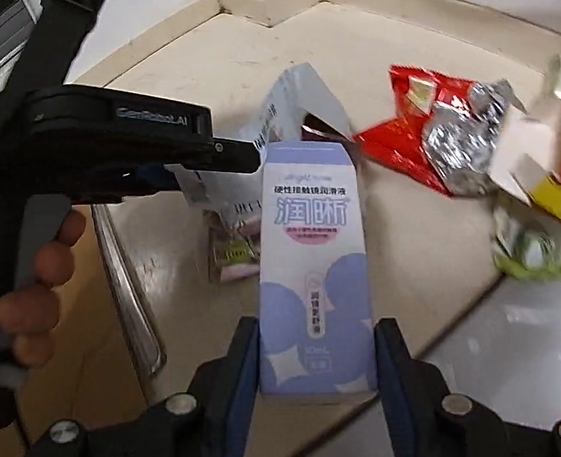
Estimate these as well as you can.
How far away does the purple-white carton located at (316,272) sit from the point where this was shot? Answer in centimetres.
Approx. 12.3 centimetres
How far away does point (327,3) sit from the point where this was shot? Answer in centimetres.
Approx. 44.8 centimetres
How far away does point (147,422) sit from the point where this was shot? Answer in centimetres.
Approx. 7.4 centimetres
